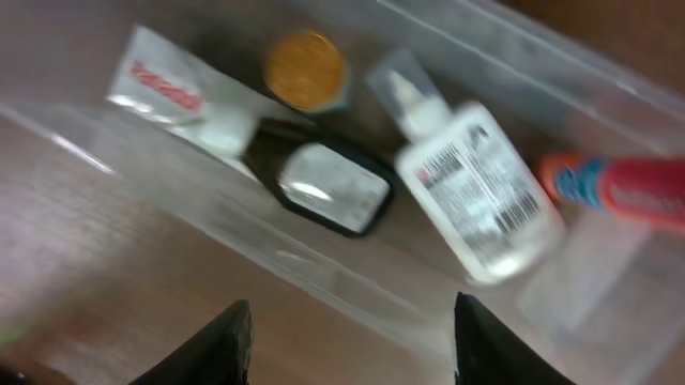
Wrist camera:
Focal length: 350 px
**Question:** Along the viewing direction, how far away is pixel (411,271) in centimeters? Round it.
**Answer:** 24 cm

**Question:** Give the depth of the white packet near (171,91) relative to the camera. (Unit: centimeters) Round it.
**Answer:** 21 cm

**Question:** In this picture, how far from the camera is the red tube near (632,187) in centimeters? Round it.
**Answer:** 13 cm

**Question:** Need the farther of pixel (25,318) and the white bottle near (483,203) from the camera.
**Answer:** pixel (25,318)

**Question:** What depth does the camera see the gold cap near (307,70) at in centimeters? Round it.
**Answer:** 18 cm

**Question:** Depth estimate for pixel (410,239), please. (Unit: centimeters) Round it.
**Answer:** 24 cm

